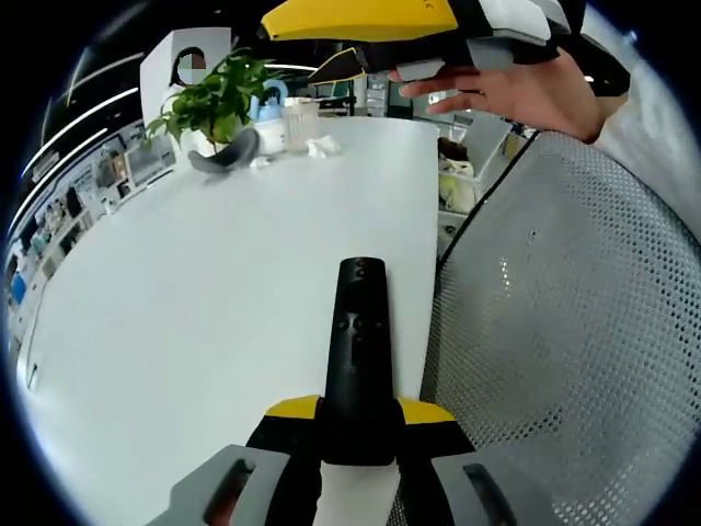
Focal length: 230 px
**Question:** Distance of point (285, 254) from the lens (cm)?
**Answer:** 21.5 cm.

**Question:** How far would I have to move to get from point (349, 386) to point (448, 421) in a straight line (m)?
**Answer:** 0.052 m.

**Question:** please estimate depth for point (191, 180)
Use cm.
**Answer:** 43.2 cm.

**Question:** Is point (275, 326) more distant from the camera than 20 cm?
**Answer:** No.

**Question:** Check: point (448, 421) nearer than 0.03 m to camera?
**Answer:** No.

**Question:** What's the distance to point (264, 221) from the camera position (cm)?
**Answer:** 25.8 cm.

